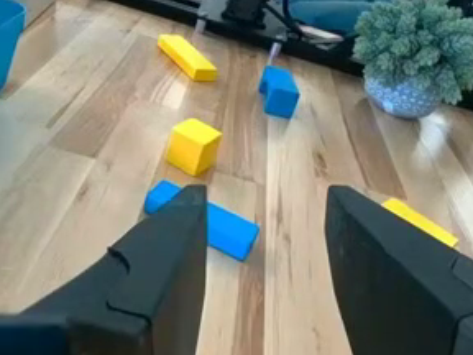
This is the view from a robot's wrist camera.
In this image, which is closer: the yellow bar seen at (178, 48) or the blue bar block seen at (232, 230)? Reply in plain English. It's the blue bar block.
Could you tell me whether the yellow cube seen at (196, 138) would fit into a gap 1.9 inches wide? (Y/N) Y.
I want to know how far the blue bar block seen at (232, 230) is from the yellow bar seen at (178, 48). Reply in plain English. Looks like 12.0 inches.
